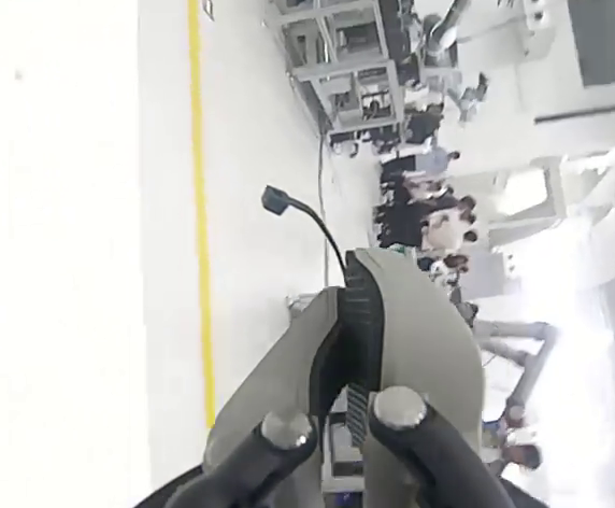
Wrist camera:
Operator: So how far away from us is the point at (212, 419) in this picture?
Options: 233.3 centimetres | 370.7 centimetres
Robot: 233.3 centimetres
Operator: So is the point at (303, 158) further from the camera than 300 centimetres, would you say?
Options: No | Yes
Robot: Yes
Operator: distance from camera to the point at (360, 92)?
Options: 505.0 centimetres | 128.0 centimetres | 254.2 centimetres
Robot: 505.0 centimetres
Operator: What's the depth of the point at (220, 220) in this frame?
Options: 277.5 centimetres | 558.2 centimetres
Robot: 277.5 centimetres
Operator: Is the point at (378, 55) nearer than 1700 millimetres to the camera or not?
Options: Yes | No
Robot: No
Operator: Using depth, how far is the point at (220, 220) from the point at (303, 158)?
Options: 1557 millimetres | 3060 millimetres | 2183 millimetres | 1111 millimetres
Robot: 2183 millimetres
